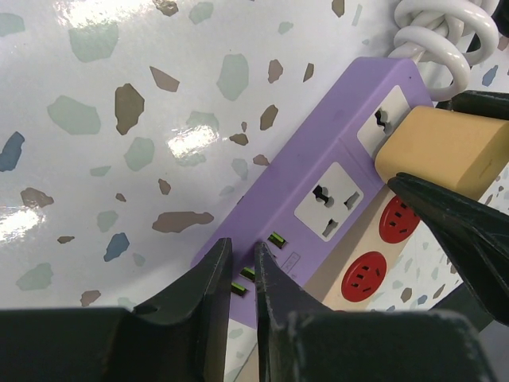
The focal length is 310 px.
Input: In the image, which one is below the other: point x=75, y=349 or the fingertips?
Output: In the image, point x=75, y=349 is below the fingertips.
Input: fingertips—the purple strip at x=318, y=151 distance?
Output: The fingertips are 5.8 centimetres from the purple strip at x=318, y=151.
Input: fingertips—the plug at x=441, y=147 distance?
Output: The fingertips are 10.0 centimetres from the plug at x=441, y=147.
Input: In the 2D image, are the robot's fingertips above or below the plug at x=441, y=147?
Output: The robot's fingertips appear below the plug at x=441, y=147 in the 2D image.
